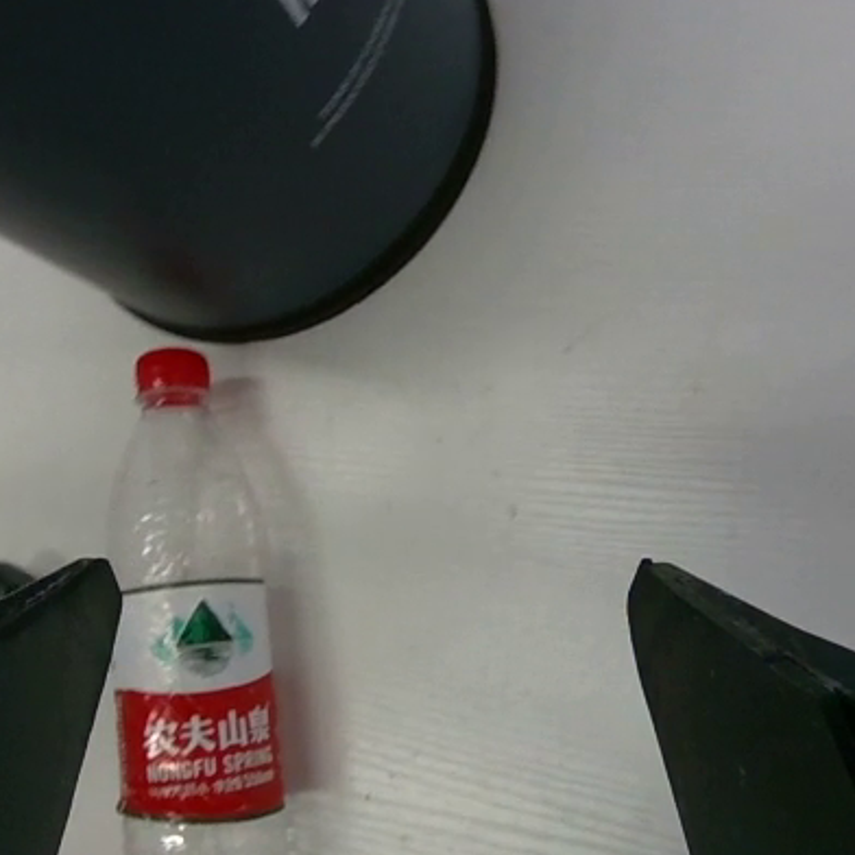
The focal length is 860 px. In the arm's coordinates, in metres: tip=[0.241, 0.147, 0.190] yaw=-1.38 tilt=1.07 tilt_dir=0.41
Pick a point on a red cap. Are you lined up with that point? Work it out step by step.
Red cap: pixel (169, 367)
Spot straight below the gripper: (559, 593)
Offset right in the image ≈ -0.150 m
Offset up in the image ≈ 0.092 m
Image right, in the arm's axes = (cos(yaw), sin(yaw)) = (cos(-1.38), sin(-1.38)) = (0.190, -0.982)
Image up, in the arm's axes = (-sin(yaw), cos(yaw)) = (0.982, 0.190)
Move = offset right × image right + offset up × image up = -0.150 × (0.190, -0.982) + 0.092 × (0.982, 0.190) = (0.062, 0.165) m
Goal = tip + move = (0.241, 0.147) + (0.062, 0.165) = (0.303, 0.312) m
Length of the move = √(0.062² + 0.165²) = 0.176 m
Lined up (within 0.02 m)? 0.176 ≥ 0.02, so no
